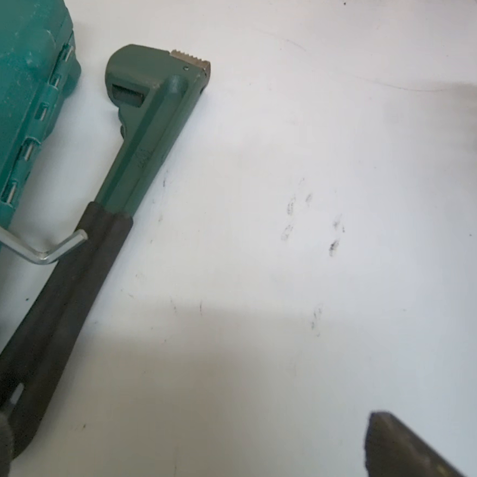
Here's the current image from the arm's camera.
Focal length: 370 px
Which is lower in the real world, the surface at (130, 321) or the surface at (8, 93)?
the surface at (130, 321)
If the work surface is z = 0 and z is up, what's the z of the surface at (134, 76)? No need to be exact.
23 mm
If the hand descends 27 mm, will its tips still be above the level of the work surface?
yes
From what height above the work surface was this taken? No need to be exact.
162 mm
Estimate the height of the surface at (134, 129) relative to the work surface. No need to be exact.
20 mm
